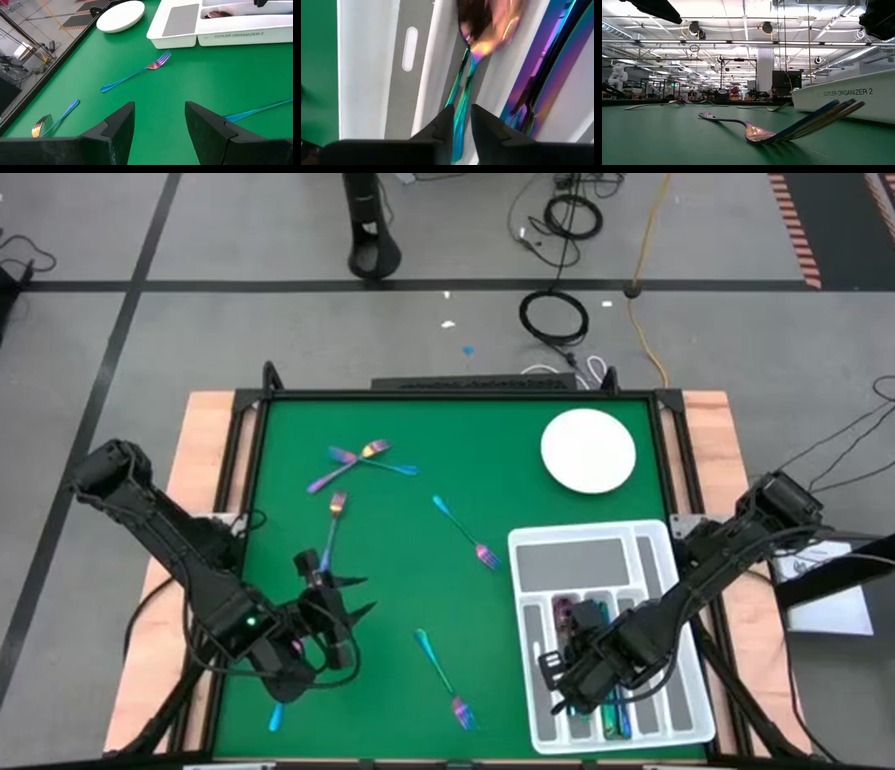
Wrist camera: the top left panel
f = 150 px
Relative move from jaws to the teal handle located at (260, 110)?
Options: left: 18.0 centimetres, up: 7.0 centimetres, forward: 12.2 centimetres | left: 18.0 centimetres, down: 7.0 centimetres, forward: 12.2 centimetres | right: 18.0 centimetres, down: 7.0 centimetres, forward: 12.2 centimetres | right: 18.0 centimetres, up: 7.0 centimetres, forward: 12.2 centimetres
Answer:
right: 18.0 centimetres, down: 7.0 centimetres, forward: 12.2 centimetres
